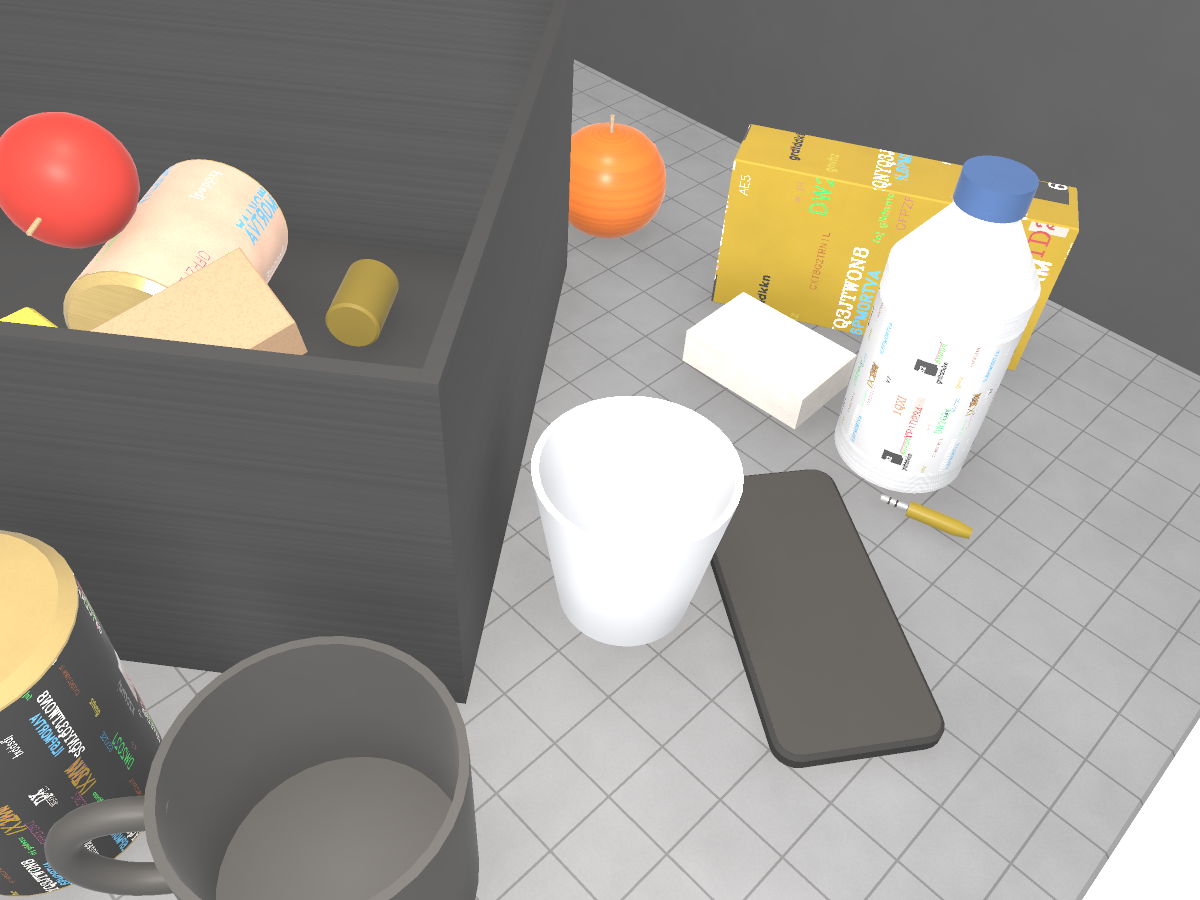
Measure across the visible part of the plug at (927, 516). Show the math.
Actual span ≈ 4.4 cm
Endpoints: (880, 496), (970, 534)
Apparent span = √((970 - 880)² + (534 - 496)²) = 98 px
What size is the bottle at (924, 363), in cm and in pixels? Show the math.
Actual span ≈ 16.1 cm
Endpoints: (872, 482), (1014, 161)
Apparent span = √((1014 - 872)² + (482 - 161)²) = 351 px
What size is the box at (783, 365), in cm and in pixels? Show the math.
Actual span ≈ 7.9 cm
Endpoints: (705, 318), (832, 396)
Apparent span = √((832 - 705)² + (396 - 318)²) = 149 px
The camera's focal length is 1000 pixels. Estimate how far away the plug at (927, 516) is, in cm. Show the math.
Distance from the camera = focal length · actual span / apparent span = 1000 · 4.4 / 98 = 44.9 cm
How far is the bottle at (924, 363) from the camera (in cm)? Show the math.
Distance from the camera = focal length · actual span / apparent span = 1000 · 16.1 / 351 = 45.9 cm
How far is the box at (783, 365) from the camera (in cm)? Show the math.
Distance from the camera = focal length · actual span / apparent span = 1000 · 7.9 / 149 = 53.0 cm
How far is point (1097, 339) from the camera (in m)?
0.581
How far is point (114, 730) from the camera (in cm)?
31.8
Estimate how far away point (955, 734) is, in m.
0.397
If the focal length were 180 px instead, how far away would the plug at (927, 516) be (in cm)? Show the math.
Distance from the camera = focal length · actual span / apparent span = 180 · 4.4 / 98 = 8.1 cm
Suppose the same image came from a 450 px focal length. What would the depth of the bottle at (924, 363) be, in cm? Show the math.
Distance from the camera = focal length · actual span / apparent span = 450 · 16.1 / 351 = 20.6 cm
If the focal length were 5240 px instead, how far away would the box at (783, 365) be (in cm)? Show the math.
Distance from the camera = focal length · actual span / apparent span = 5240 · 7.9 / 149 = 277.8 cm
